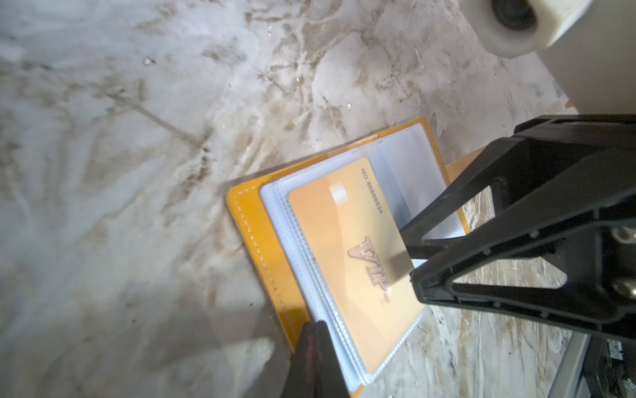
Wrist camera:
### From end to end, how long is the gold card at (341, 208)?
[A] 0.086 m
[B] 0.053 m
[A]

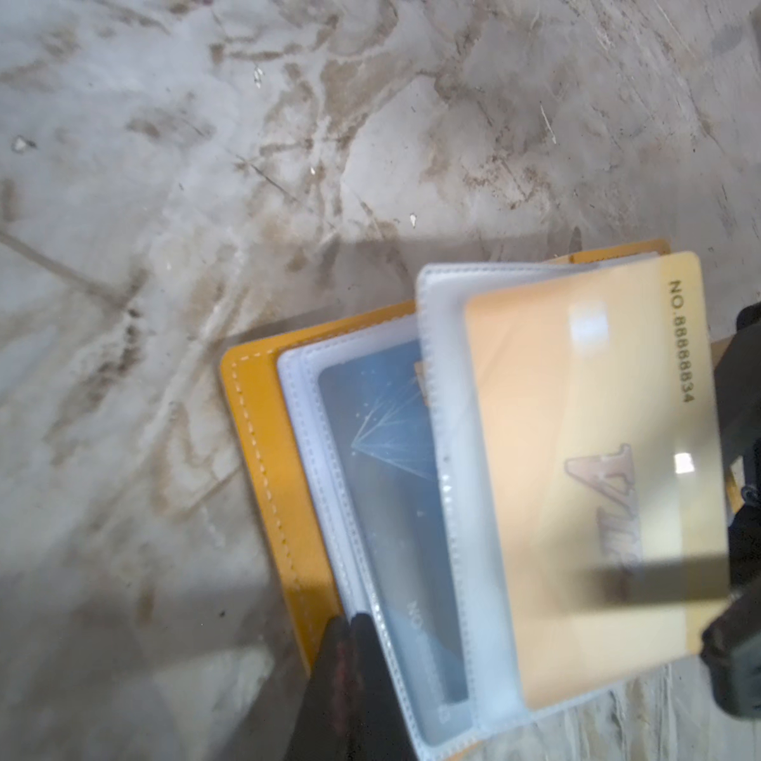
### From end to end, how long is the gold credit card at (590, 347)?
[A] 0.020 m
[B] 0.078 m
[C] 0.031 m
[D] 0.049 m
[B]

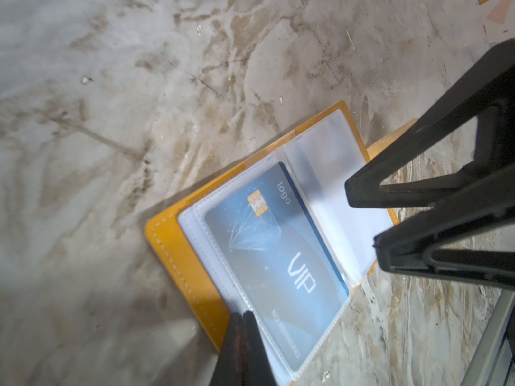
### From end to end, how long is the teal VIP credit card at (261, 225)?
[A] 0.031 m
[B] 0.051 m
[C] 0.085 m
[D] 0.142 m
[C]

